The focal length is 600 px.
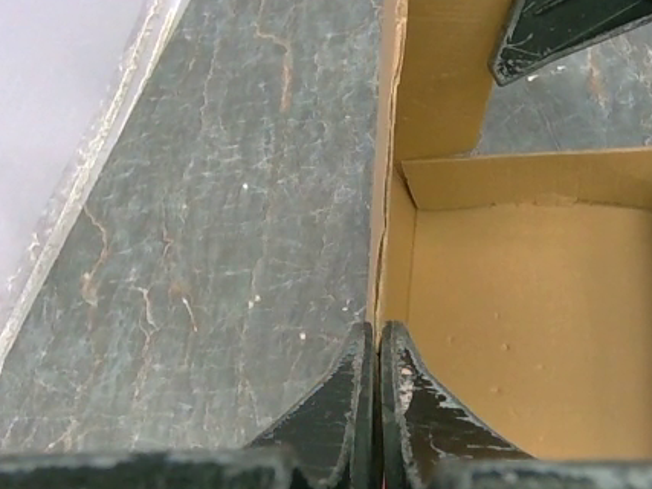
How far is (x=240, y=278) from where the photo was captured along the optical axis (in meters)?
0.489

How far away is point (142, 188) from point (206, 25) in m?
0.193

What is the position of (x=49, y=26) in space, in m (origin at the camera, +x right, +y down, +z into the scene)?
(-0.241, -0.191, 0.548)

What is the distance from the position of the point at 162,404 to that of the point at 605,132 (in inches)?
15.61

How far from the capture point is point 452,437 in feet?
0.253

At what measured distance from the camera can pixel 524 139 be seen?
456mm

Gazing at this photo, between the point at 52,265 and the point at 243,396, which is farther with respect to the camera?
the point at 52,265

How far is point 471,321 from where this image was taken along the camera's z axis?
39.7 centimetres

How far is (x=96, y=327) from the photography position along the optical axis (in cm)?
51.6

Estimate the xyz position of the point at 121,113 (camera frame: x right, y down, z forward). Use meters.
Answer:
(-0.200, -0.128, 0.609)

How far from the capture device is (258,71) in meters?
0.580

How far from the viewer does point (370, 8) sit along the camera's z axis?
22.35 inches

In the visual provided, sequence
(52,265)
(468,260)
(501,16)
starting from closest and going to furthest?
(501,16) < (468,260) < (52,265)

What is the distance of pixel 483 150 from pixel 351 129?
116 millimetres

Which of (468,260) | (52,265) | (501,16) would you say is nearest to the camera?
(501,16)

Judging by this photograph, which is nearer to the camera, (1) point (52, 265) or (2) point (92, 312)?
(2) point (92, 312)

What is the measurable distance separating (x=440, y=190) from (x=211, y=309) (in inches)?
8.10

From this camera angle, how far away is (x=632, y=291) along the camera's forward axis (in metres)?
0.372

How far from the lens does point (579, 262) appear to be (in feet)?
1.279

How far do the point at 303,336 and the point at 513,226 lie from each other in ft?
0.572

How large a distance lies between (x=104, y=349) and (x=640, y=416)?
405 millimetres

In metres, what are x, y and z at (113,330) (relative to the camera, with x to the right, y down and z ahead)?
(-0.175, 0.072, 0.509)
